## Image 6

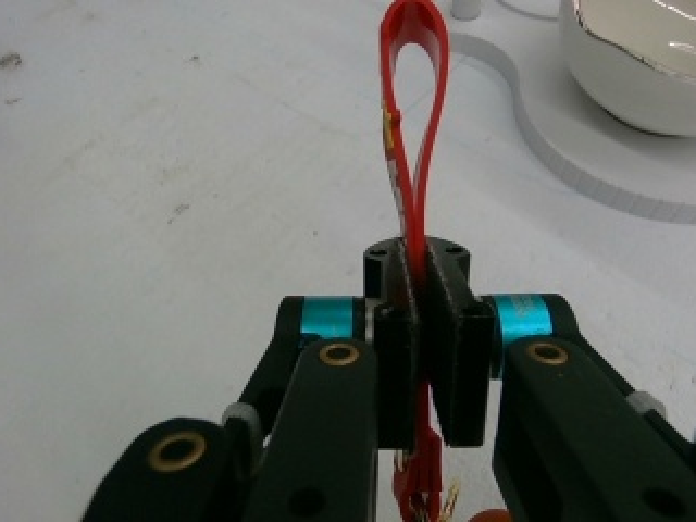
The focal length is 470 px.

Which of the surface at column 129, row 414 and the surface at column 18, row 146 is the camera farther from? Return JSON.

{"value": "surface at column 18, row 146"}

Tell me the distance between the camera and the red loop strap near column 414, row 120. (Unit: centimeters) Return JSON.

{"value_cm": 29.0}

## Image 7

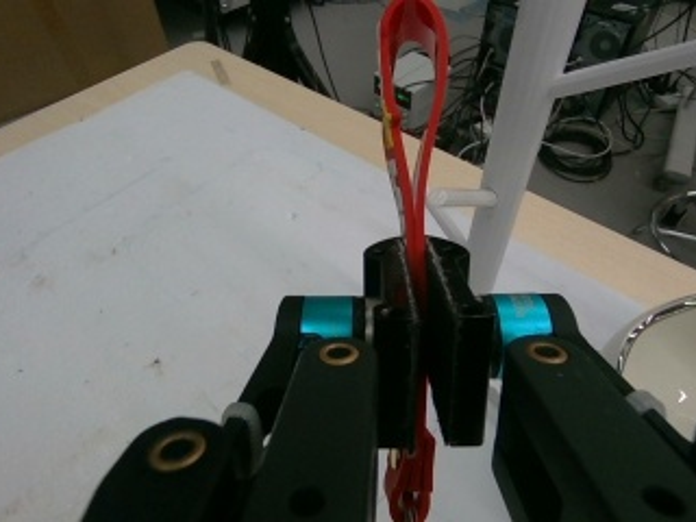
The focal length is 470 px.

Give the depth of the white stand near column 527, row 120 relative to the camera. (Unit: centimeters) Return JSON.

{"value_cm": 17.4}

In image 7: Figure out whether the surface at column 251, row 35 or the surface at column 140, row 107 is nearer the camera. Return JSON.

{"value": "surface at column 140, row 107"}

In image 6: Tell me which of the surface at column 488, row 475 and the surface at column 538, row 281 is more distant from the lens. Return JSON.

{"value": "surface at column 538, row 281"}

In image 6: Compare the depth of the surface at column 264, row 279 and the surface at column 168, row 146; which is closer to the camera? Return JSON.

{"value": "surface at column 264, row 279"}

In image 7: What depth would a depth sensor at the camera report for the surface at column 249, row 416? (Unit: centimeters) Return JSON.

{"value_cm": 6.8}

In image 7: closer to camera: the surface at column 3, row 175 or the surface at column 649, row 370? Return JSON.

{"value": "surface at column 649, row 370"}

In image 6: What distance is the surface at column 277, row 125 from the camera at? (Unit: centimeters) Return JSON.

{"value_cm": 30.4}

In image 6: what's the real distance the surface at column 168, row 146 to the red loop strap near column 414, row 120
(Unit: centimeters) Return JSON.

{"value_cm": 15.7}

